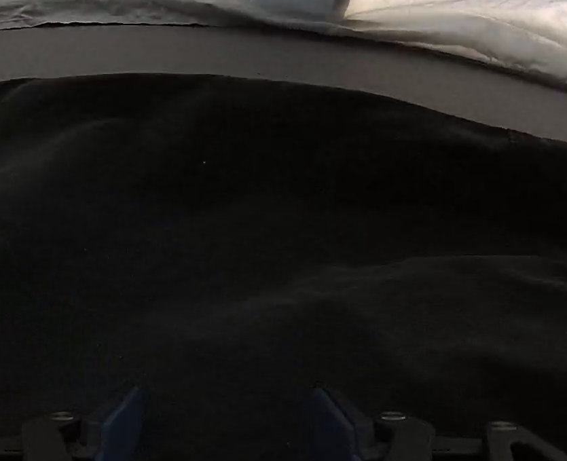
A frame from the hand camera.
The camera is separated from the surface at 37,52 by 43 centimeters.
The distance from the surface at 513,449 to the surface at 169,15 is 46 centimeters.
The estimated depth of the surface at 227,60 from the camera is 45 centimeters.
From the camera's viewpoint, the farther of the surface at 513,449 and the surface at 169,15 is the surface at 169,15.
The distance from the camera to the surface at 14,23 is 43 centimeters.
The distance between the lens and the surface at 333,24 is 45 centimeters.
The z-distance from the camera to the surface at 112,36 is 45 centimeters.
